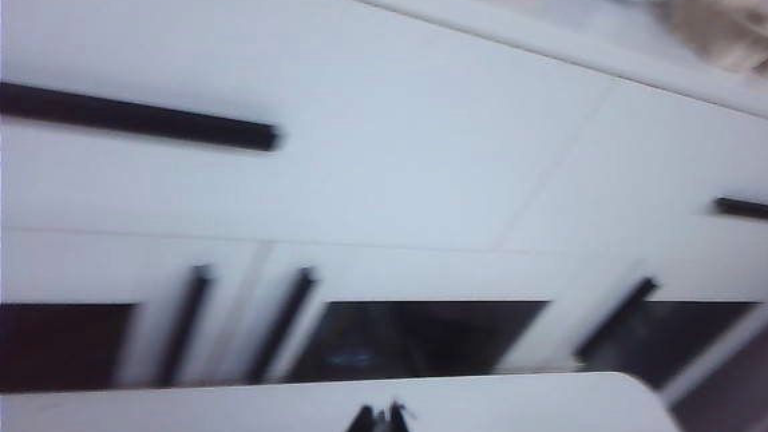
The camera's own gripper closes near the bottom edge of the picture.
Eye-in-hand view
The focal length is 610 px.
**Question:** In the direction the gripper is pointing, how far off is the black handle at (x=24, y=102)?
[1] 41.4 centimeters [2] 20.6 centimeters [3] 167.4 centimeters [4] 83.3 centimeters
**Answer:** [2] 20.6 centimeters

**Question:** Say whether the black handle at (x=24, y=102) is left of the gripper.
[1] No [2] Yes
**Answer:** [2] Yes

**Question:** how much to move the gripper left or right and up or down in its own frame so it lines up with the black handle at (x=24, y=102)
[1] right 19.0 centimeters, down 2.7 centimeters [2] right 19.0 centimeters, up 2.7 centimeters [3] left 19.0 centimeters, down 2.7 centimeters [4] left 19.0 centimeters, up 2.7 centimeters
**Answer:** [3] left 19.0 centimeters, down 2.7 centimeters

